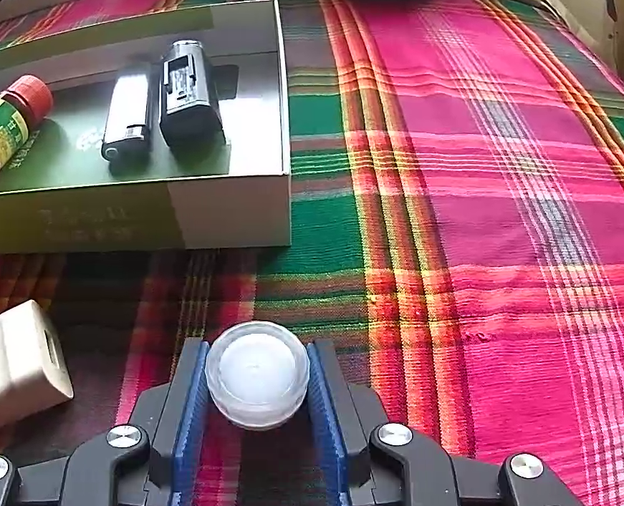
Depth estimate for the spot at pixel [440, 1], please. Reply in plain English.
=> The distance from the camera to the spot at pixel [440, 1] is 32.0 centimeters.
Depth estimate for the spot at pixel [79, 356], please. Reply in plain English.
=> The distance from the camera to the spot at pixel [79, 356] is 12.9 centimeters.
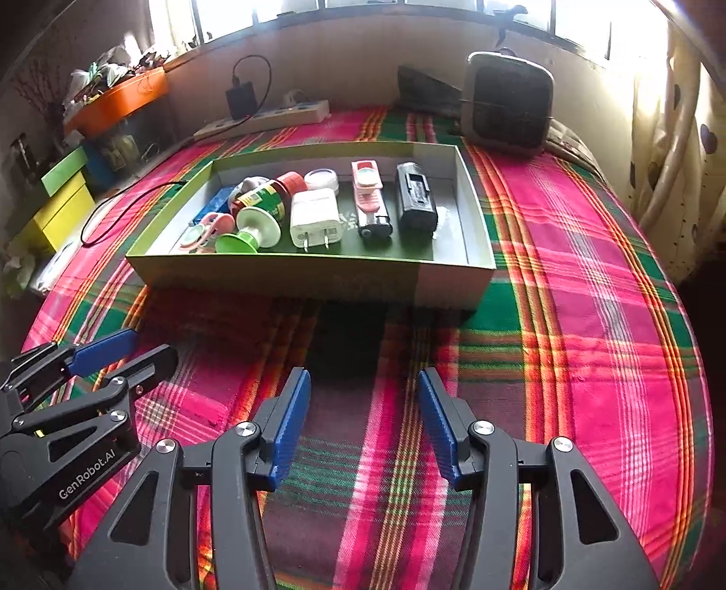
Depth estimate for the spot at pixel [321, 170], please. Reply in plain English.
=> The distance from the camera to the spot at pixel [321, 170] is 21.7 centimeters.
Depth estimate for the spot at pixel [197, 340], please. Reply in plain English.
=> The distance from the camera to the spot at pixel [197, 340] is 14.9 centimeters.
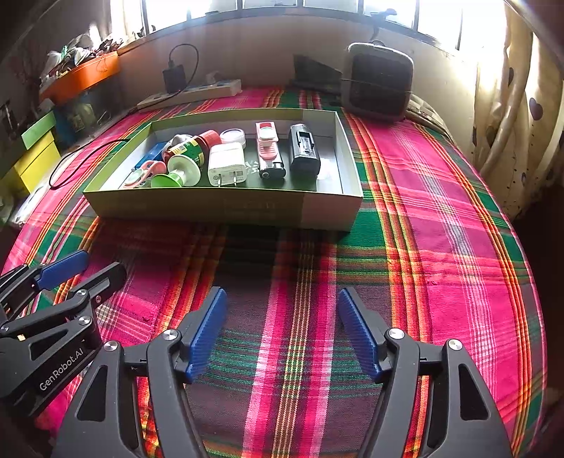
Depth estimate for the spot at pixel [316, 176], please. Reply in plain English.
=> The distance from the camera to the spot at pixel [316, 176] is 19.2 centimeters.
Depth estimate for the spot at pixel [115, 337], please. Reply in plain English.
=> The distance from the camera to the spot at pixel [115, 337] is 10.2 centimeters.
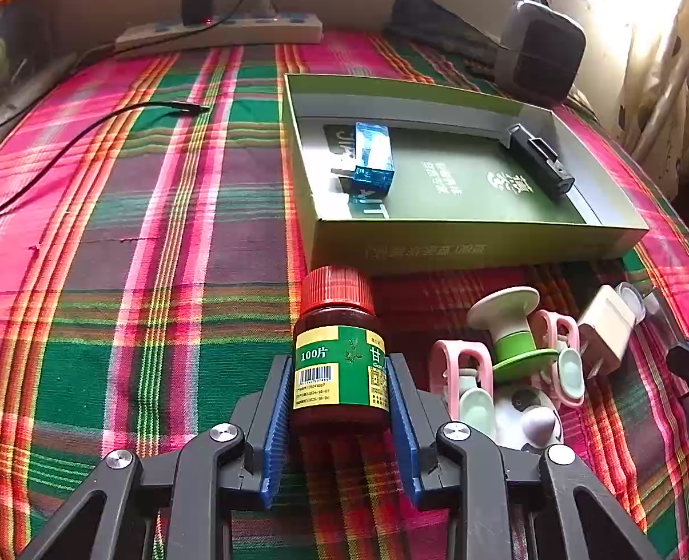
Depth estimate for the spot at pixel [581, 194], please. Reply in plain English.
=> The distance from the camera to the spot at pixel [581, 194] is 24.6 centimeters.
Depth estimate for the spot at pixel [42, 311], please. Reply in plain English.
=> The distance from the camera to the spot at pixel [42, 311] is 12.1 centimeters.
